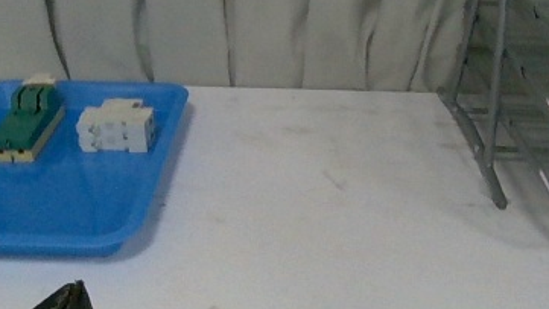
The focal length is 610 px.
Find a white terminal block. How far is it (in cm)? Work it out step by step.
Position in the image: (116, 125)
Endpoints: (76, 125), (154, 125)
Apparent span = 154 - 76 = 78 px
Real span ≈ 8.3 cm
Distance = focal length * real span / apparent span = 610 * 8.3 / 78 = 64.9 cm
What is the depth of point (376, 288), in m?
0.485
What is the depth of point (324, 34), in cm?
73.2
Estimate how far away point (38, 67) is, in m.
0.776
